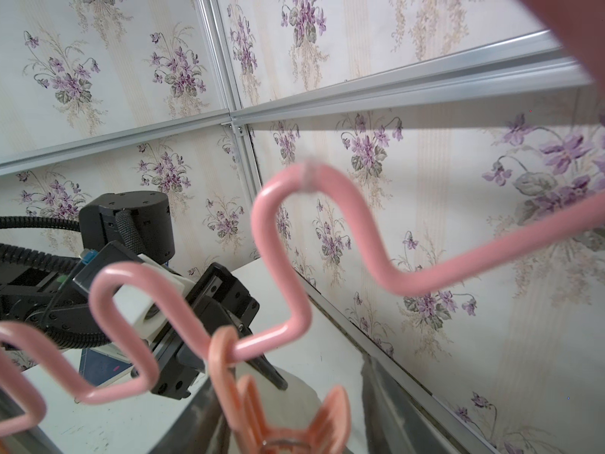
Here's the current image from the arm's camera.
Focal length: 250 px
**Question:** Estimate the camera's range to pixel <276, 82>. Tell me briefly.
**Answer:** Looking through the camera, pixel <276, 82> is about 496 mm away.

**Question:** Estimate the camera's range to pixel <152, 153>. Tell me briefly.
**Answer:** Looking through the camera, pixel <152, 153> is about 619 mm away.

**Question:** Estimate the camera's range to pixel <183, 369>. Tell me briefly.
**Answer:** Looking through the camera, pixel <183, 369> is about 193 mm away.

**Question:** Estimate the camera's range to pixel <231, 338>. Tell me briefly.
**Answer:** Looking through the camera, pixel <231, 338> is about 66 mm away.

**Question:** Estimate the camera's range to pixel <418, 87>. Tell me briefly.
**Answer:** Looking through the camera, pixel <418, 87> is about 220 mm away.

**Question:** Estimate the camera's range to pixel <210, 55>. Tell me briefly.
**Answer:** Looking through the camera, pixel <210, 55> is about 620 mm away.

